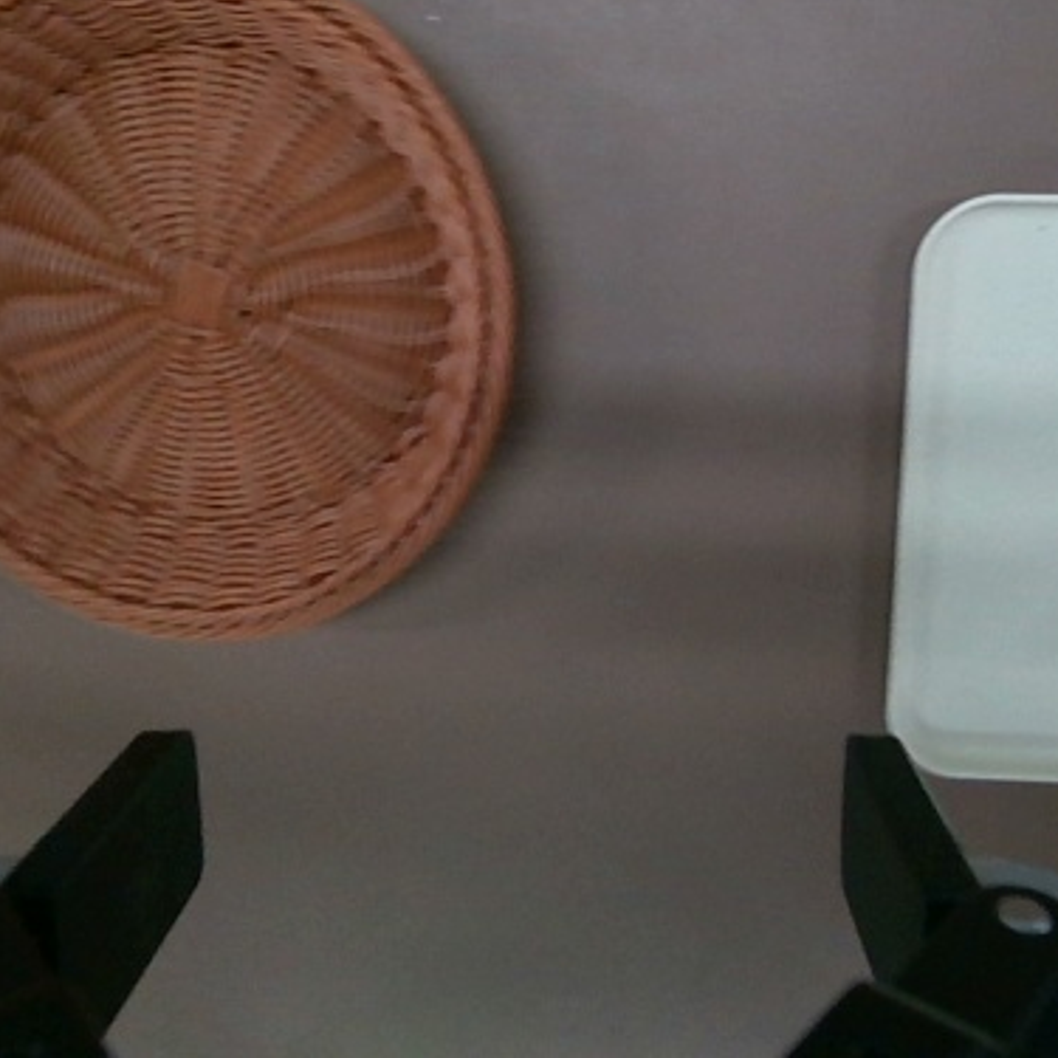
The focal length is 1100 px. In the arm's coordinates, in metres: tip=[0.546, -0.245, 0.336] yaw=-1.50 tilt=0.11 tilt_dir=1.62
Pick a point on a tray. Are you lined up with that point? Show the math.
Tray: pixel (1056, 523)
Where the gripper would land: (659, 390)
Gap right in the picture ≈ 0.176 m
Gap up in the picture ≈ -0.060 m
Picture right, in the arm's axes = (cos(yaw), sin(yaw)) = (cos(-1.50), sin(-1.50)) = (0.071, -0.997)
Picture up, in the arm's axes = (-sin(yaw), cos(yaw)) = (0.997, 0.071)
Move = gap right × picture right + gap up × picture up = 0.176 × (0.071, -0.997) + (-0.060) × (0.997, 0.071) = (-0.047, -0.180) m
Target = tip + move = (0.546, -0.245) + (-0.047, -0.180) = (0.499, -0.425) m
Distance to move = √((-0.047)² + (-0.180)²) = 0.186 m
Lined up (within 0.02 m)? 0.186 ≥ 0.02, so no
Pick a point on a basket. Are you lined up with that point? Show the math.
Basket: pixel (181, 286)
Where the gripper would land: (659, 390)
Gap right in the picture ≈ -0.213 m
Gap up in the picture ≈ 0.049 m
Picture right, in the arm's axes = (cos(yaw), sin(yaw)) = (cos(-1.50), sin(-1.50)) = (0.071, -0.997)
Picture up, in the arm's axes = (-sin(yaw), cos(yaw)) = (0.997, 0.071)
Move = gap right × picture right + gap up × picture up = -0.213 × (0.071, -0.997) + 0.049 × (0.997, 0.071) = (0.034, 0.216) m
Target = tip + move = (0.546, -0.245) + (0.034, 0.216) = (0.580, -0.029) m
Distance to move = √(0.034² + 0.216²) = 0.219 m
Lined up (within 0.02 m)? 0.219 ≥ 0.02, so no
